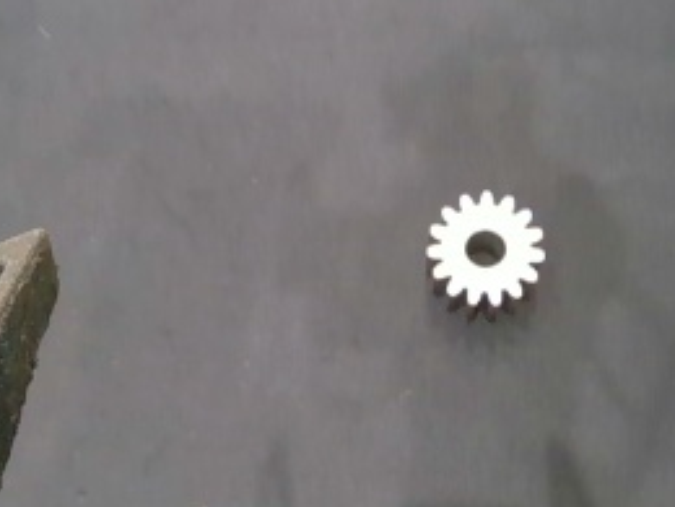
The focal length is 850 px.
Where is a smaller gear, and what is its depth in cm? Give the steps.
Location: (484, 250)
Opposite edges: (438, 285), (531, 223)
Apparent size = sqrt((531 - 438)^2 + (285 - 223)^2) = 112 px
True size ≈ 4.1 cm
Depth = focal length * true size / apparent size = 850 * 4.1 / 112 = 31.1 cm
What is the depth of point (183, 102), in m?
0.362
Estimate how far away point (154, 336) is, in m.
0.341
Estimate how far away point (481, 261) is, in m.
0.331
